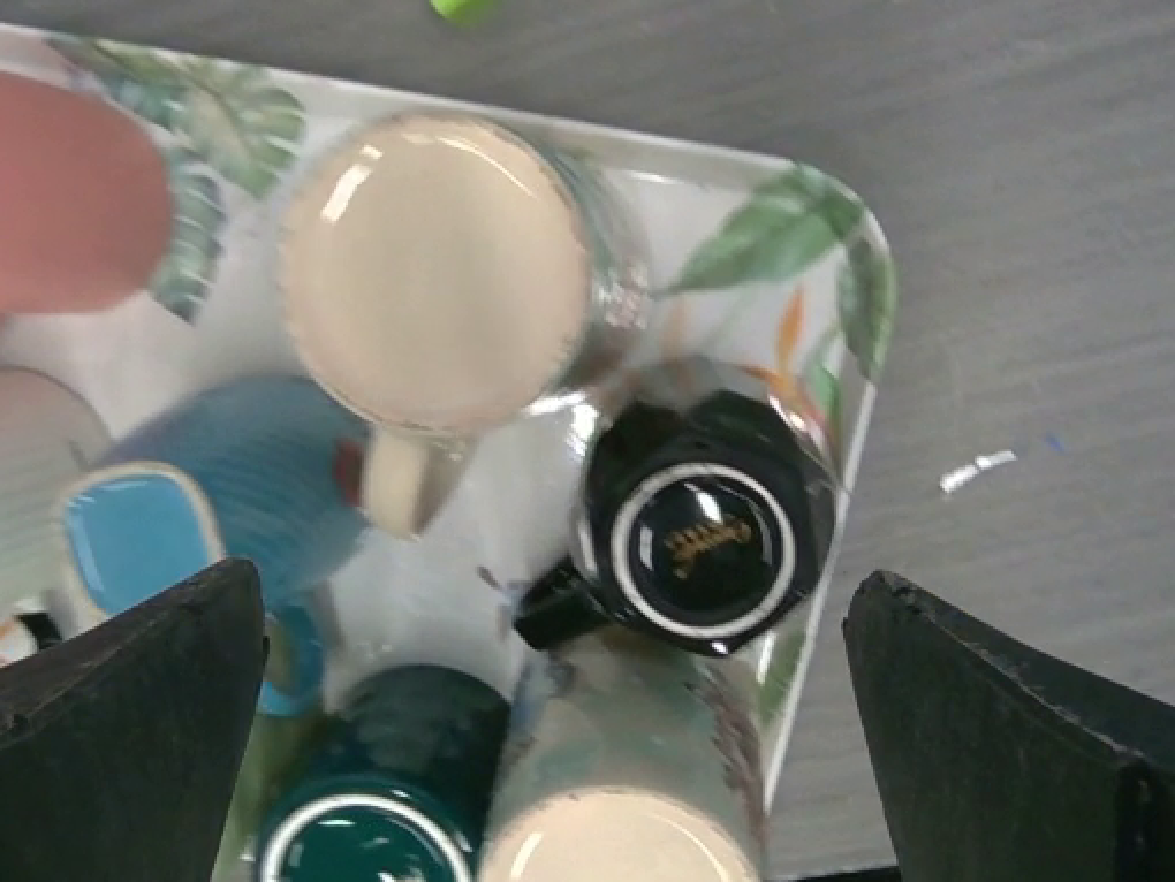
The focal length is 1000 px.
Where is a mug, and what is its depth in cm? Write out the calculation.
Pixel: (466, 300)
Edges: (324, 161), (538, 409)
Apparent size = √((538 − 324)² + (409 − 161)²) = 328 px
Physical size ≈ 7.4 cm
Distance from the camera = focal length × physical size / apparent size = 1000 × 7.4 / 328 = 22.6 cm
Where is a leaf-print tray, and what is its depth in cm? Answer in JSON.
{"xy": [766, 240], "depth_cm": 35.0}
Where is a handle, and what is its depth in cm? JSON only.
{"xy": [411, 466], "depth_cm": 28.9}
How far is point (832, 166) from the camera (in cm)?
34.6
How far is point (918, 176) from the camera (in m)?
0.343
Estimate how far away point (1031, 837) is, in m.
0.091
